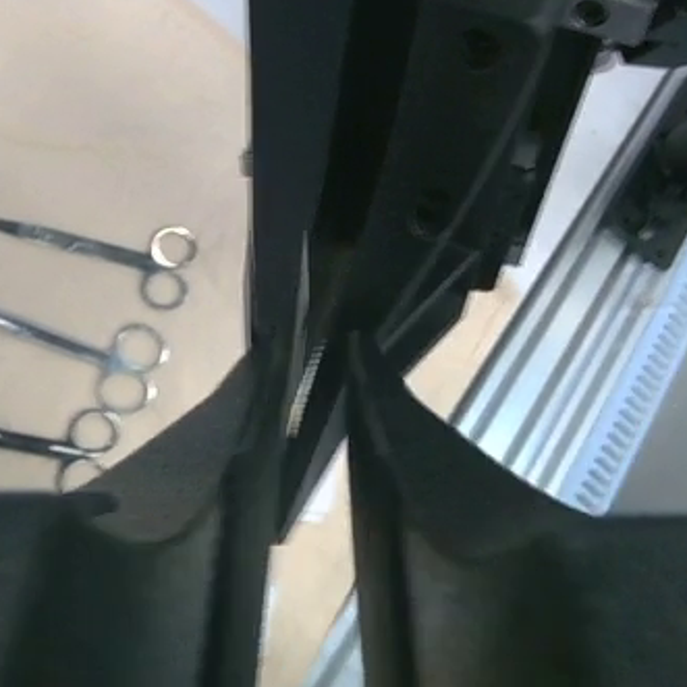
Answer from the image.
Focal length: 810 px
Horizontally, the gripper falls on this side of the thin metal instrument at (140, 351) in the photo: right
Horizontal centring requires the scissors at (171, 250) to move toward the right.
